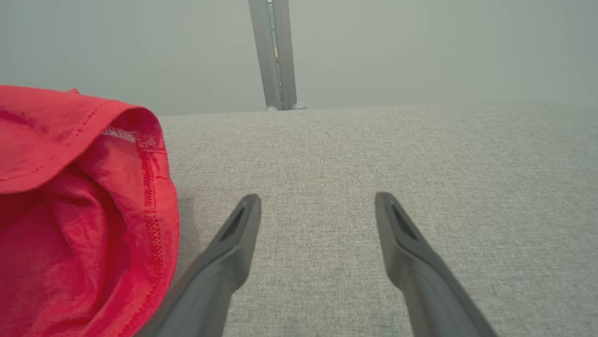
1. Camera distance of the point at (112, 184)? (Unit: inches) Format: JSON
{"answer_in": 6.2}
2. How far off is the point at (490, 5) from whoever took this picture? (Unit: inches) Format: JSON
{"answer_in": 22.1}
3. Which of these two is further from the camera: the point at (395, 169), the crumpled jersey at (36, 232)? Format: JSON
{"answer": "point at (395, 169)"}
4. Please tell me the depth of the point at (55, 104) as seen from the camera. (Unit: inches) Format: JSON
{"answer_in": 6.3}
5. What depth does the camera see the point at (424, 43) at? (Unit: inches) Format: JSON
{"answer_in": 23.9}
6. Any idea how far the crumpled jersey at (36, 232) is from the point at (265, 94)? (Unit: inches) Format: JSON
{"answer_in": 22.6}
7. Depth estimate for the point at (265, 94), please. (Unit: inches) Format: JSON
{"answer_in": 26.9}
